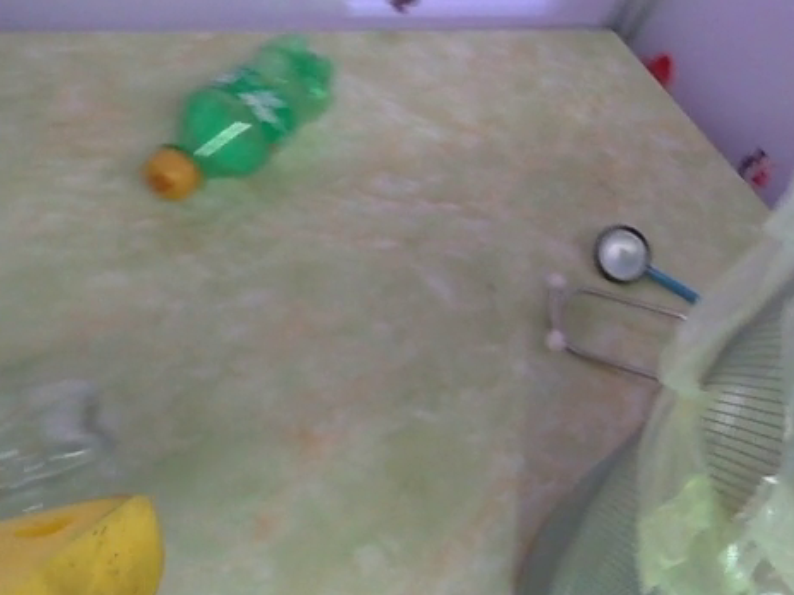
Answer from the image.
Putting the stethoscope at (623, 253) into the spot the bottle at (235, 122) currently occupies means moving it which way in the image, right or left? left
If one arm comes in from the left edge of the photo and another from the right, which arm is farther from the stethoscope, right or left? left
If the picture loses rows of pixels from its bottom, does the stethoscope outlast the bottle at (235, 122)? no
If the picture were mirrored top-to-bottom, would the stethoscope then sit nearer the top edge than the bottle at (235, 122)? yes
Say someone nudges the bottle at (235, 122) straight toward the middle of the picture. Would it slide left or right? right
